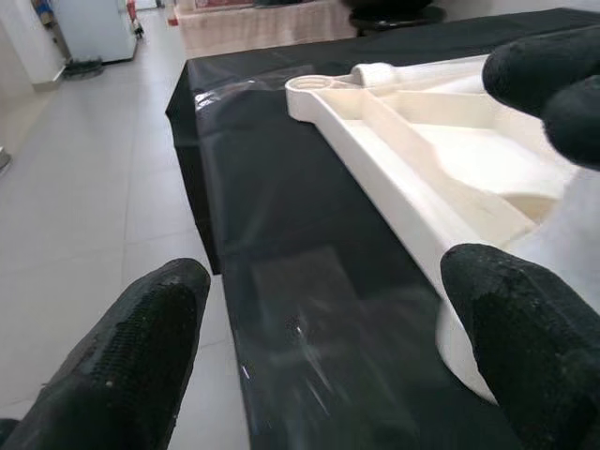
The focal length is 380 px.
The distance from the camera to the spot at (x=292, y=385) is 18.3 cm.
Measured point to point, the spot at (x=584, y=394) and the spot at (x=508, y=316) are 1.7 cm apart.
The estimated depth of the spot at (x=163, y=380) from the camera is 7.1 cm.
The distance between the lens and the spot at (x=147, y=327) is 7.0 cm.
From the viewpoint of this photo, the spot at (x=508, y=316) is 7.1 cm away.
In the real scene, the spot at (x=147, y=327) and the spot at (x=292, y=385) are separated by 13.0 cm, point to point.
